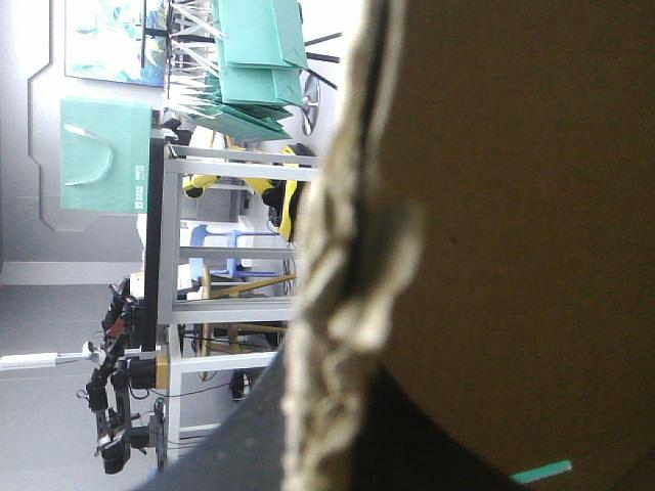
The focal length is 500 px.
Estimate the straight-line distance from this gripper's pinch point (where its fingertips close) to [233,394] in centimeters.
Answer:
221.0

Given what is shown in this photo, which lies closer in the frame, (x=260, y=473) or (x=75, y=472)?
(x=260, y=473)

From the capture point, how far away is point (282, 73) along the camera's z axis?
189.5 cm

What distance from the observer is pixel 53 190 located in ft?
15.90

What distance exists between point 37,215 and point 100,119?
11.815ft

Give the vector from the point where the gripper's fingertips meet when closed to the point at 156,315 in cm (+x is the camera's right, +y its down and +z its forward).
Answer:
(-58.5, 30.2, 165.3)

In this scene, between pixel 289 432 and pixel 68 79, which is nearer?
pixel 289 432

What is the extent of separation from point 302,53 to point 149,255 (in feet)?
3.04

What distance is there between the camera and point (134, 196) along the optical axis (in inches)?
77.74

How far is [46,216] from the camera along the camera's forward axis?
4913mm

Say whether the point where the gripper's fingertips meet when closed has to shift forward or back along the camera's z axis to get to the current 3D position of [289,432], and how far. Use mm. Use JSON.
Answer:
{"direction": "back", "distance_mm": 48}

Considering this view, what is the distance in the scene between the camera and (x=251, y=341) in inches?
142.13

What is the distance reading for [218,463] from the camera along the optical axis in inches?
2.49

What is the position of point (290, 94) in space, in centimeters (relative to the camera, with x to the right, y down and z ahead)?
(-12.6, -47.6, 191.4)

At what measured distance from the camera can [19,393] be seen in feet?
12.09

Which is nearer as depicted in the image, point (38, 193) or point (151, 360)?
point (151, 360)

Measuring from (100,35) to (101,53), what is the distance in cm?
15.4

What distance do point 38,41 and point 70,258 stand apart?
6.704ft

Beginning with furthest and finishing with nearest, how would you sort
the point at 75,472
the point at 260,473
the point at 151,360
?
the point at 75,472 → the point at 151,360 → the point at 260,473

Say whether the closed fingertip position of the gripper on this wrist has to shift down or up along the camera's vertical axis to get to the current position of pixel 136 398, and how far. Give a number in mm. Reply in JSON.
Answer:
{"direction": "down", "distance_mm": 635}

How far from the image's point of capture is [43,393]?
369.8cm

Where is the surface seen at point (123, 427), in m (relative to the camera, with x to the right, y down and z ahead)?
(-0.726, 0.752, 1.855)

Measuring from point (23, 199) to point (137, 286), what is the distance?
3109mm

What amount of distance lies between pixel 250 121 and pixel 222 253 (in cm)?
105.4

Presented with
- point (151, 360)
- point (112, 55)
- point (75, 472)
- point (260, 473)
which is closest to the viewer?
point (260, 473)

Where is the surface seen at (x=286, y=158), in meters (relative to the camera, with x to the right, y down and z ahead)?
(-0.206, -0.343, 2.778)

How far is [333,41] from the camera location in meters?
2.38
